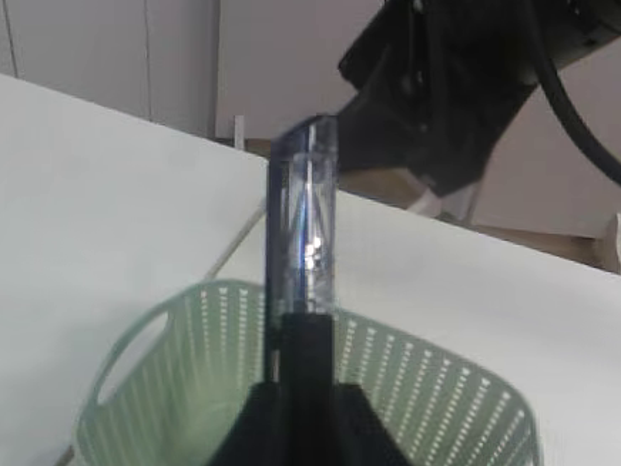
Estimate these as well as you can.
> Say the depth of the basket at [436, 404]. Roughly is fine.
Approximately 41 cm.
> How far back from the lens is pixel [258, 436]? Roughly is fine.
Approximately 10 cm.
> Say the depth of pixel [282, 66]. Roughly is fine.
Approximately 183 cm.
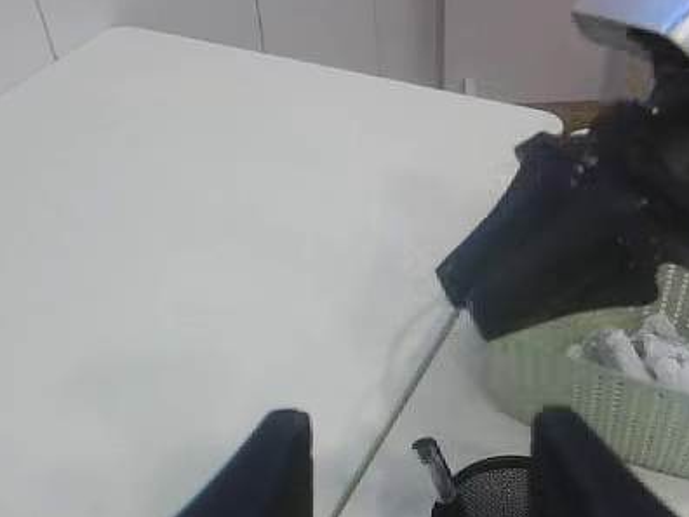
> Say the depth of pixel [314, 16]. Roughly is fine.
Approximately 154 cm.
> How far back from the lens is the basket at [665, 420]? Roughly is fine.
Approximately 50 cm.
> Say the depth of pixel [665, 422]. Roughly is fine.
Approximately 50 cm.
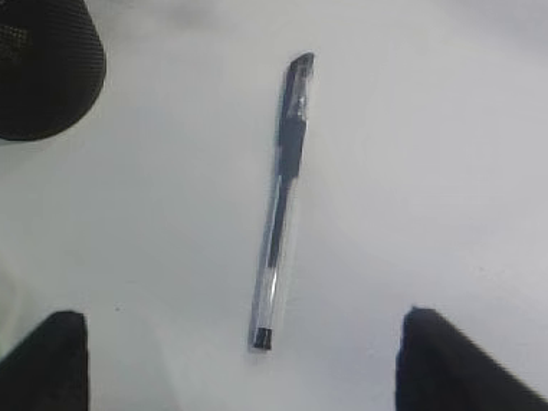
> Say the depth of pixel [143, 256]. Roughly is fine.
Approximately 34 cm.
> How far back from the lens is pixel [397, 313]? Roughly is fine.
Approximately 33 cm.
> Say the depth of pixel [148, 28]. Roughly is fine.
Approximately 38 cm.
